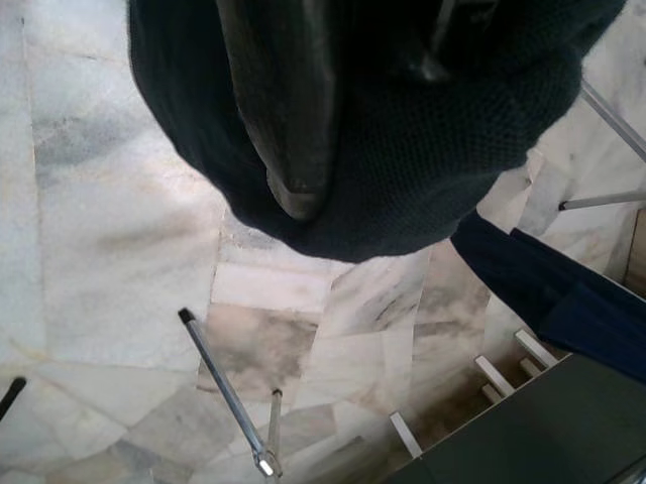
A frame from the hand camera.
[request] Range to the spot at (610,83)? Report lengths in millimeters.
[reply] 1086
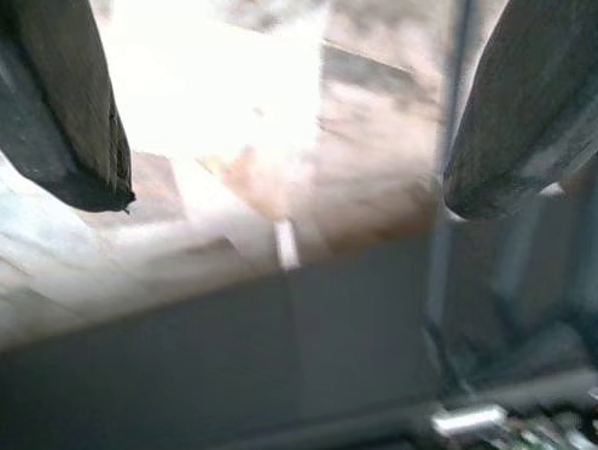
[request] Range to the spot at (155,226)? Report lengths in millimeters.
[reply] 1195
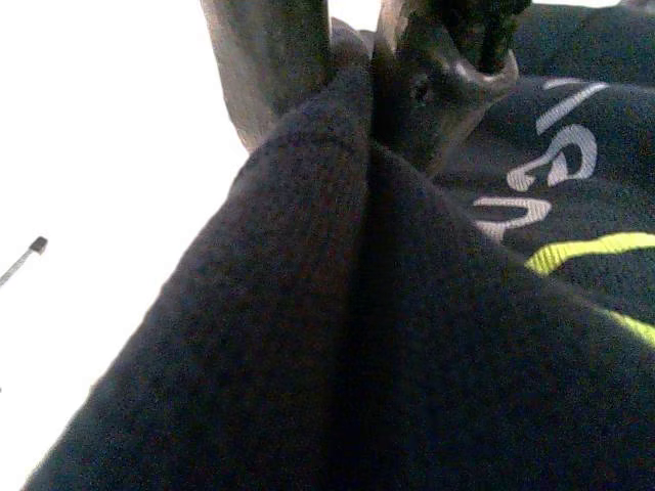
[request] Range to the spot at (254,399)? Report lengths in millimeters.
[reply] 66
